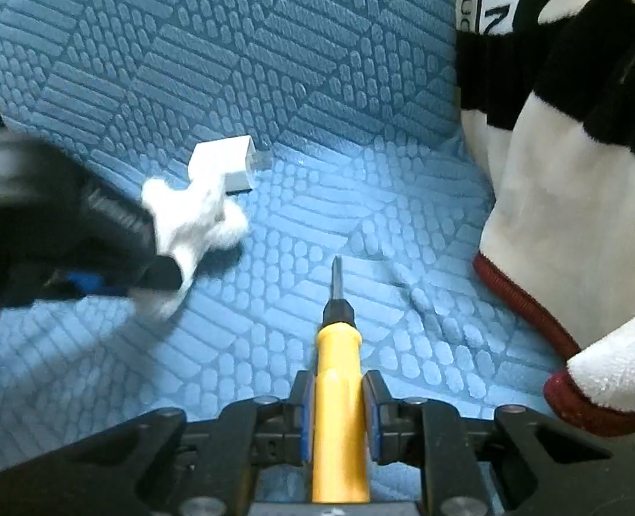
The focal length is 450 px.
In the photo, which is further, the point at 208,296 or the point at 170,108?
the point at 170,108

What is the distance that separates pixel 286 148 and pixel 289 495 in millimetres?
246

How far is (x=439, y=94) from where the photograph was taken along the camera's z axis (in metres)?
0.291

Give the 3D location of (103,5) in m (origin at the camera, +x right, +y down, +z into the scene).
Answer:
(-0.148, -0.174, 0.245)

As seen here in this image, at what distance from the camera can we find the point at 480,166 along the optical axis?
0.941ft

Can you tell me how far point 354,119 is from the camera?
31.2 cm

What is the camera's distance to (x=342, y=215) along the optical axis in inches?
10.86

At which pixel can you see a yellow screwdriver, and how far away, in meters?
[337, 384], 0.136 meters

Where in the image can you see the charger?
(232, 158)

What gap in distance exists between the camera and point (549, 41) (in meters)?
0.164

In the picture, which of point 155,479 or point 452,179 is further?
point 452,179

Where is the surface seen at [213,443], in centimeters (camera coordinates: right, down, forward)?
(-1.9, 3.4, 7.5)

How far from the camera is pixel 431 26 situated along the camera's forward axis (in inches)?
10.17

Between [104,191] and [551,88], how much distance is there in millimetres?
171

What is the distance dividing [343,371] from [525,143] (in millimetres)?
126

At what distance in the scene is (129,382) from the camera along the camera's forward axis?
21.3cm

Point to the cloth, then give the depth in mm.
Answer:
(193, 221), 220 mm

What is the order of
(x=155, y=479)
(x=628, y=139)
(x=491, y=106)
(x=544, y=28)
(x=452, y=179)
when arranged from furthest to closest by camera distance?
(x=452, y=179) → (x=491, y=106) → (x=544, y=28) → (x=628, y=139) → (x=155, y=479)

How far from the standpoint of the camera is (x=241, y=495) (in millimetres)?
60

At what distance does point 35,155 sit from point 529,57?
20.9 cm
